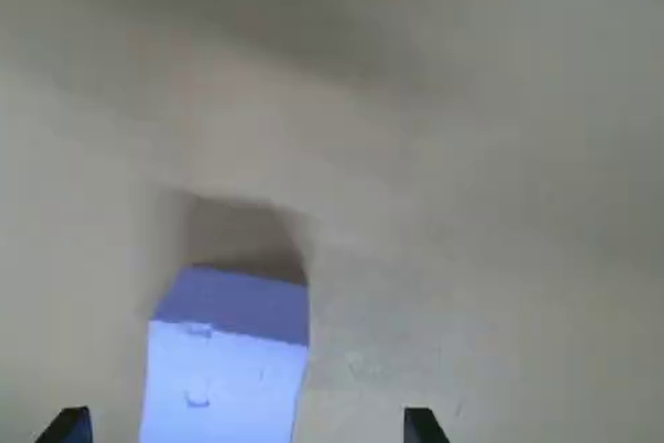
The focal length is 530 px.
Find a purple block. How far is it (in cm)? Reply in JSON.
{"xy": [229, 333], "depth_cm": 18.1}
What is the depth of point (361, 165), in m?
0.232
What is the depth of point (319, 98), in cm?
22.5
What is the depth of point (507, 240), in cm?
23.8
